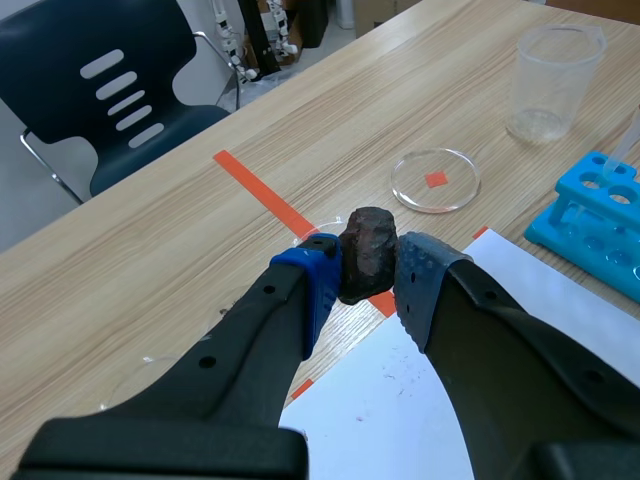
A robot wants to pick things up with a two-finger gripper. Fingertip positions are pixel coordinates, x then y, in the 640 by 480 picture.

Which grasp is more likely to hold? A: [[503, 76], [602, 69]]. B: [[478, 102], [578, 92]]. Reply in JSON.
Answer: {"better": "A", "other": "slips"}

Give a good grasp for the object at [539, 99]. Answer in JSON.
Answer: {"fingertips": [[504, 66], [604, 75]]}

